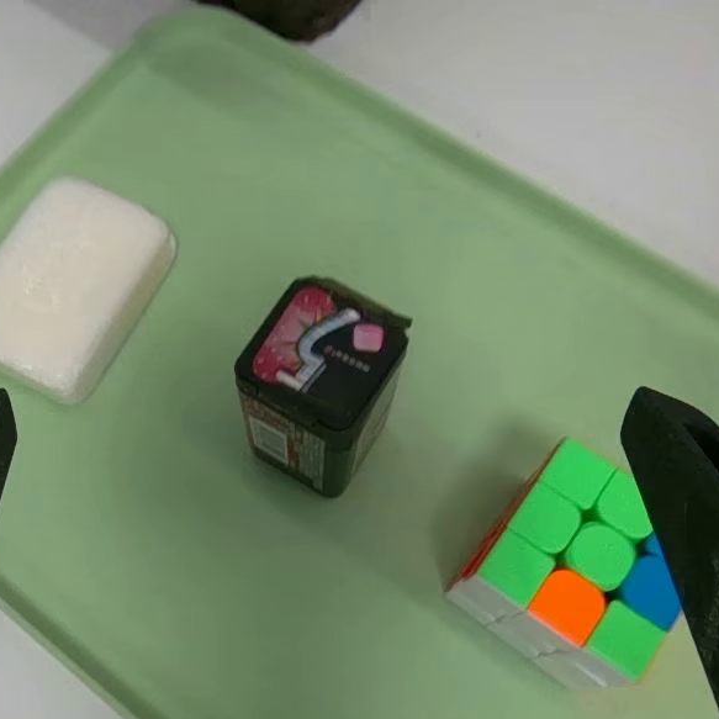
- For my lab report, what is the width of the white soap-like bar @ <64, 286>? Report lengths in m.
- I'd say 0.063 m.
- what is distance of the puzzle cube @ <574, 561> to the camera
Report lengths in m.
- Approximately 0.241 m.
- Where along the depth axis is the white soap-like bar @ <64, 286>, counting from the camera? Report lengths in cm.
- 31.6 cm, roughly.
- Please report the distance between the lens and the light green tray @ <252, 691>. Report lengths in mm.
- Estimated at 290 mm.
